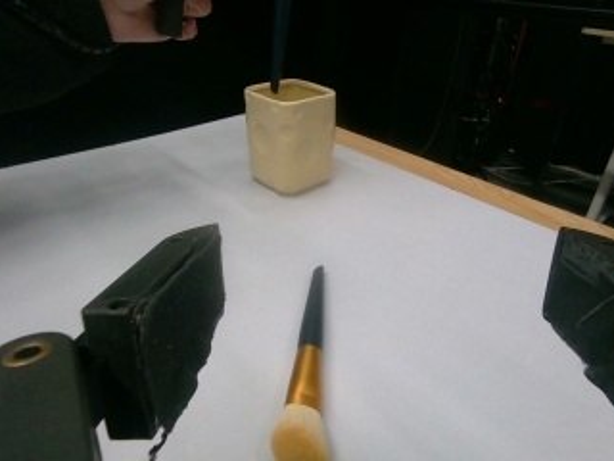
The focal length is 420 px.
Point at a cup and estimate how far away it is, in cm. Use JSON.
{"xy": [290, 116], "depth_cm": 42.5}
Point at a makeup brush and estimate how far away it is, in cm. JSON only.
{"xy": [300, 435], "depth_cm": 21.9}
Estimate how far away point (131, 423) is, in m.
0.066
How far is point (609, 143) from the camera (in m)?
1.861
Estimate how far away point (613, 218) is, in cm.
176.0
